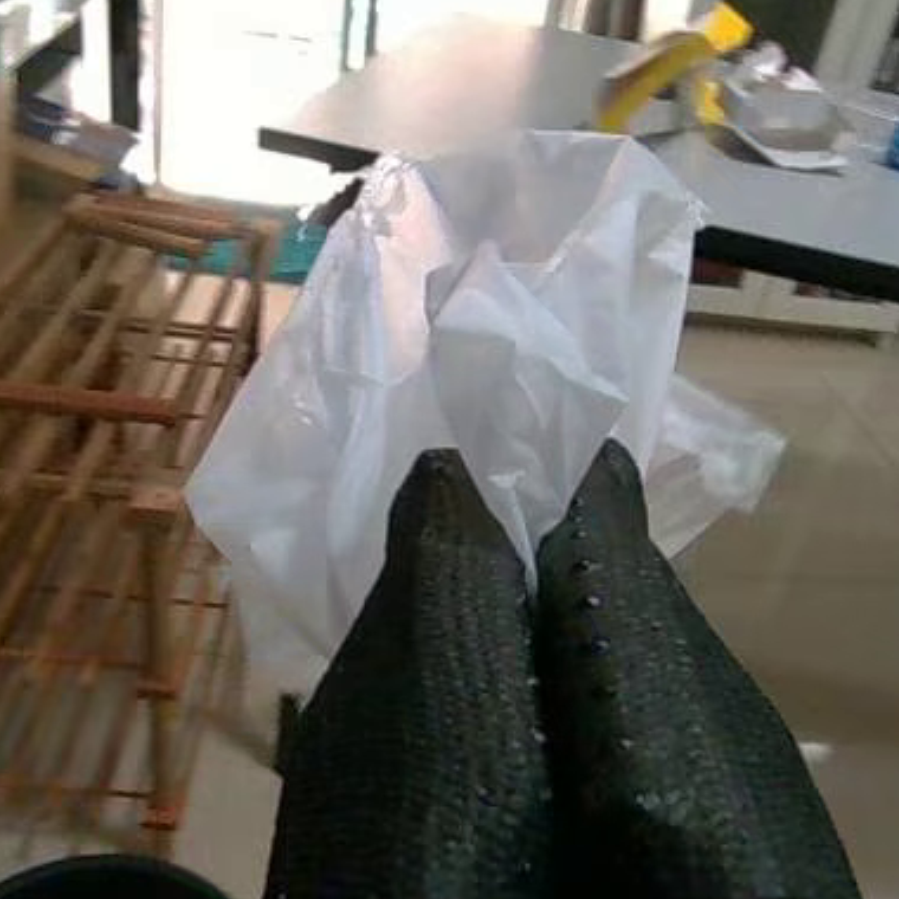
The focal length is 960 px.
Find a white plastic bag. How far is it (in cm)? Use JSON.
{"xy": [488, 337], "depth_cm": 8.7}
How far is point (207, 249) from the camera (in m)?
1.002
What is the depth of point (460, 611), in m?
0.064
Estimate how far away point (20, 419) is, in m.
0.729
